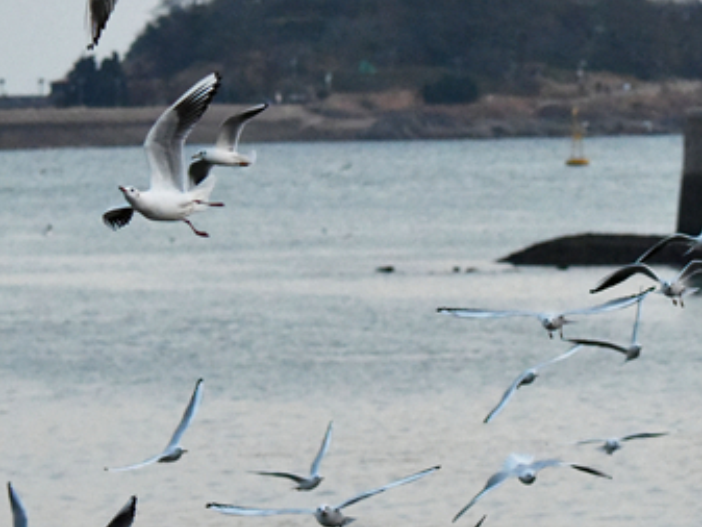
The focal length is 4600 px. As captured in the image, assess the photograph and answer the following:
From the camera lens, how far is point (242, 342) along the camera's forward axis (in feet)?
228

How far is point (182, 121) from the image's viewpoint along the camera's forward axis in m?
16.9

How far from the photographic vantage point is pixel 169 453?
20.9 meters

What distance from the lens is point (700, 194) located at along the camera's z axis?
236 ft

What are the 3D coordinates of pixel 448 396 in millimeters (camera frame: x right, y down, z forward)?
(1166, 1589, 54852)

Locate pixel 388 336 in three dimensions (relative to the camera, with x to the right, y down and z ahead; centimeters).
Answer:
(57, 110, 6965)

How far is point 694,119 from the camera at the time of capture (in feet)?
241

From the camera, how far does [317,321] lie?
245 ft

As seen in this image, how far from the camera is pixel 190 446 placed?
158 feet

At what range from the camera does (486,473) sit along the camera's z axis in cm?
4216

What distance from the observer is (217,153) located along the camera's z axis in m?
17.8

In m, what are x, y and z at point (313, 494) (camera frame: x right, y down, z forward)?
(-0.33, 2.04, 40.74)
